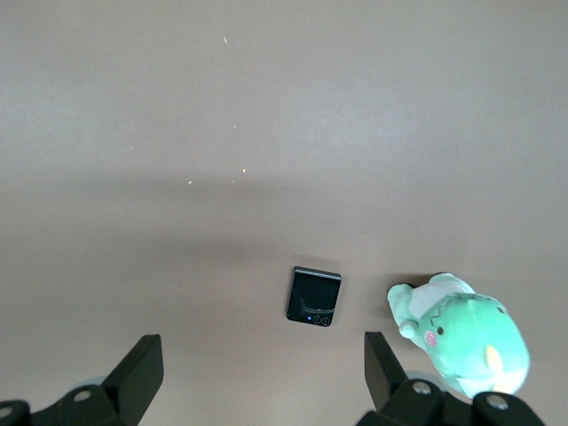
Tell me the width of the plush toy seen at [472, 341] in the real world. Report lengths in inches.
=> 3.8 inches
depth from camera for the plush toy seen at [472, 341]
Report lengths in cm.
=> 34.3 centimeters
